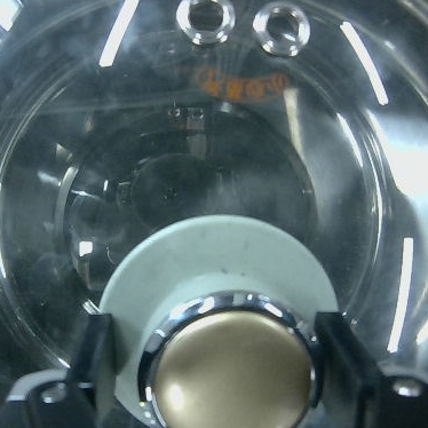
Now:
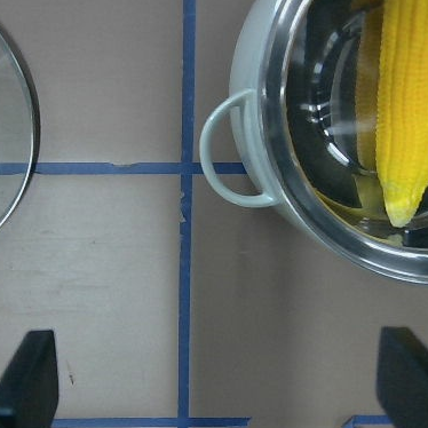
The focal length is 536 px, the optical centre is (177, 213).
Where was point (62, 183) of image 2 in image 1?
out of view
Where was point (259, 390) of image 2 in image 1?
out of view
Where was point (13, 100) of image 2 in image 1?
out of view
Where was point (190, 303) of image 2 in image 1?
out of view
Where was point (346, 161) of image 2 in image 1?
hidden
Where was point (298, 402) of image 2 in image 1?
out of view
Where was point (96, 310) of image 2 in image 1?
out of view
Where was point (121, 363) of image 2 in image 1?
out of view
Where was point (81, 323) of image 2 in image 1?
out of view
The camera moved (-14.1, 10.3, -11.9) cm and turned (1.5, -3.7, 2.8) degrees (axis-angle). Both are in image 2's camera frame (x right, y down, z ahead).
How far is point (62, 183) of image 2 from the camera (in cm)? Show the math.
Match in image 1: out of view, so can't triangulate
Estimated depth ~ 44.5 cm
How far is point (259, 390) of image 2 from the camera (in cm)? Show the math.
Match in image 1: out of view, so can't triangulate
Estimated depth ~ 48.6 cm
